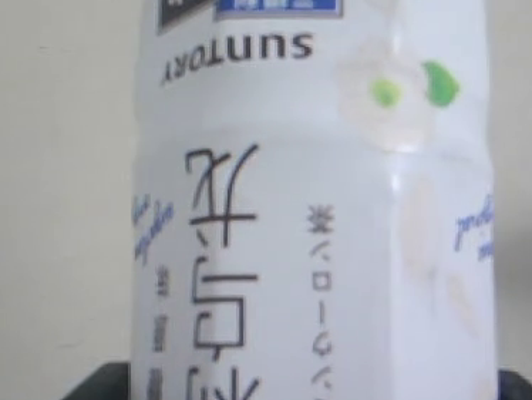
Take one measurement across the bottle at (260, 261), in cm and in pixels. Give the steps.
True size ≈ 5.7 cm
Endpoints: (134, 261), (492, 261)
Apparent size = 492 − 134 = 358 px
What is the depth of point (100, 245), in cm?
26.9
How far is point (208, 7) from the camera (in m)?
0.106
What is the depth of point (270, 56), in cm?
10.2
